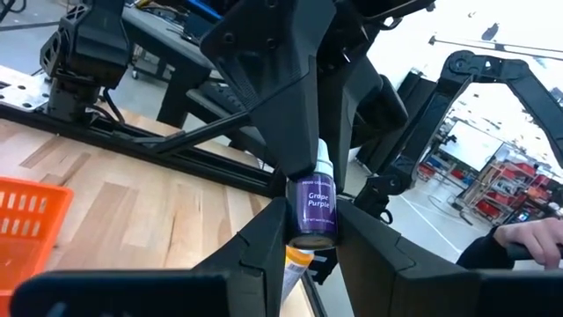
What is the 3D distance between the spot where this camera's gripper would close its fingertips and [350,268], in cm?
2.9

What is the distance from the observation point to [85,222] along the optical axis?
0.305m

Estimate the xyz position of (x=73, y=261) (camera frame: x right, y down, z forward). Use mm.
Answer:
(-196, 93, 262)

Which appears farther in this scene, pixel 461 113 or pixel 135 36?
pixel 461 113

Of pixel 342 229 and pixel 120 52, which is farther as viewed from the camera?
pixel 120 52

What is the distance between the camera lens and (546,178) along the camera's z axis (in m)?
3.816

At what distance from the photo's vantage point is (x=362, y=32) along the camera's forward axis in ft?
0.513

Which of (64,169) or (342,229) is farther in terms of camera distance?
(64,169)

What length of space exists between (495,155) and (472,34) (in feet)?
5.600

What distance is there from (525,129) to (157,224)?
499.7cm

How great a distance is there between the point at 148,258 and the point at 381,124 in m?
0.272

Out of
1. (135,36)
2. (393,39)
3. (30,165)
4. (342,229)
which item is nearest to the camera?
(342,229)

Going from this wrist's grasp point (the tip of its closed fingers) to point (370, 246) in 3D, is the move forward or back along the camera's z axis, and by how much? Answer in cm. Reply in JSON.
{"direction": "back", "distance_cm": 3.9}

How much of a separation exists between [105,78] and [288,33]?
393mm

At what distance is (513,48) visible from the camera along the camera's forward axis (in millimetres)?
3614

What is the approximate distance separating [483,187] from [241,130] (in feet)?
15.180

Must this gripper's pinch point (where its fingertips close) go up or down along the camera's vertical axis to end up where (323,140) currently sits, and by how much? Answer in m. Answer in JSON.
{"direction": "up", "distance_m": 0.028}

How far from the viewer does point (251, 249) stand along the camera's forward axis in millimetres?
67

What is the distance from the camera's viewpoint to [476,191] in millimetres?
4174

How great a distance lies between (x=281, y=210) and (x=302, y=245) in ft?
0.049

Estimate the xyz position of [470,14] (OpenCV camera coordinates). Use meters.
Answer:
(2.458, -1.934, 3.719)

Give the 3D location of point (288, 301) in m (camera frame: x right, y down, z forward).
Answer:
(0.006, 0.171, 0.347)

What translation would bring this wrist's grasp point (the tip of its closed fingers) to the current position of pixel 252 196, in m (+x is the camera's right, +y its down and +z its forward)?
(-0.068, 0.047, 0.419)

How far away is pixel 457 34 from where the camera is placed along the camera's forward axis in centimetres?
382.5

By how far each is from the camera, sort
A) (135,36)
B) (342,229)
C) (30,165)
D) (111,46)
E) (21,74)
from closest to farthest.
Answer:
(342,229)
(30,165)
(111,46)
(21,74)
(135,36)

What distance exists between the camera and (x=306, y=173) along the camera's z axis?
0.328ft

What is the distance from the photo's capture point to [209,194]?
18.38 inches
